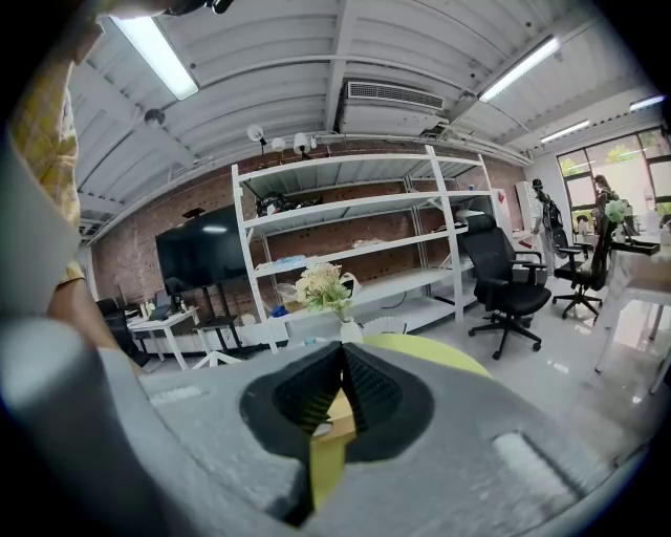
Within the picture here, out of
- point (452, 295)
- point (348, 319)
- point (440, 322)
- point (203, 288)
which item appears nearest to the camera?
point (348, 319)

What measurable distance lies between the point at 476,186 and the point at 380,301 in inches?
112.74

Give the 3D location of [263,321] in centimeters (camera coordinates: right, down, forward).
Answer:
(-65.5, 49.0, 128.2)

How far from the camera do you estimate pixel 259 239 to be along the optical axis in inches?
72.00

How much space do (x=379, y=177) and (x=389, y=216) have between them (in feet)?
1.781

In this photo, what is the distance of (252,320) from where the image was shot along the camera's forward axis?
1.907 m

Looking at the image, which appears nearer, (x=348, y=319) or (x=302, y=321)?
(x=348, y=319)

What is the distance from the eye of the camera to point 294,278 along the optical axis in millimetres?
1927

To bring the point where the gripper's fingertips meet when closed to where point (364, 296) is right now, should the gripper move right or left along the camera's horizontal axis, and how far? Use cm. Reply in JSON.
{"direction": "right", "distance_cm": 25.1}

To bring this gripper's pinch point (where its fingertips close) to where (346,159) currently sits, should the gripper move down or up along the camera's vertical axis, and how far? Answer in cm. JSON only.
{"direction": "up", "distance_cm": 102.4}

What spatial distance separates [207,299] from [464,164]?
3636 millimetres

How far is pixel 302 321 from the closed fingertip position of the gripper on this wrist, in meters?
2.038

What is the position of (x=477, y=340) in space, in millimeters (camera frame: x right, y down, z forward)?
(1350, 724, 1167)

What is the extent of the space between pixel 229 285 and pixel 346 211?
68.50 inches

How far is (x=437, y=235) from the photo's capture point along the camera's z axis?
1.485 meters

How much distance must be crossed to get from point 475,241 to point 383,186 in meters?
1.370

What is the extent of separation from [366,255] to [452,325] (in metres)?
1.363

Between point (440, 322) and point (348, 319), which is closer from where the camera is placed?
point (348, 319)

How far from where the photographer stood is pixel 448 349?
37.2cm

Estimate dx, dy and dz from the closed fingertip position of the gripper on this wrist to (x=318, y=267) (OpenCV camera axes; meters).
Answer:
(-0.050, -0.047, 0.345)

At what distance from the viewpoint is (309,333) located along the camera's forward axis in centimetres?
186.1

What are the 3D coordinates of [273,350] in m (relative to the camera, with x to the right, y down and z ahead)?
(-0.596, 0.780, 1.299)

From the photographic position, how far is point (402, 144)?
6.782 ft

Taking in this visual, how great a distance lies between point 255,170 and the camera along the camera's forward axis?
5.904 ft

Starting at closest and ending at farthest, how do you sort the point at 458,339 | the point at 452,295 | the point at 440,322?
the point at 458,339 < the point at 440,322 < the point at 452,295

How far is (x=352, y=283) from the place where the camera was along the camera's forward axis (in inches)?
59.65

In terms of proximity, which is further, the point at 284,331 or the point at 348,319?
the point at 284,331
